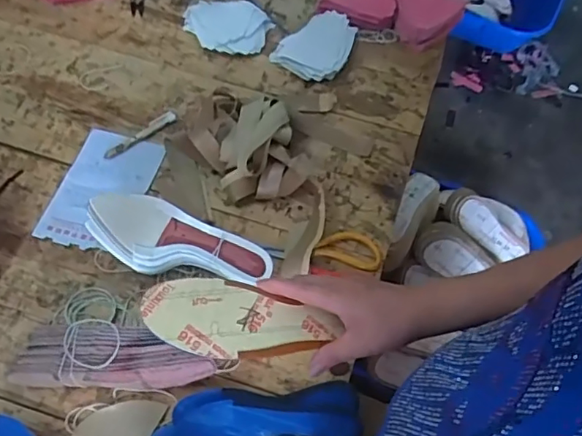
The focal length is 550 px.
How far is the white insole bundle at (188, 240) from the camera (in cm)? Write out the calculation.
Edge pixels: (95, 196), (270, 278)
Actual size: about 26.0 cm
Apparent size = sqrt((270 - 95)^2 + (278 - 196)^2) = 193 px
Distance from the camera = focal length * actual size / apparent size = 550 * 26.0 / 193 = 74.1 cm
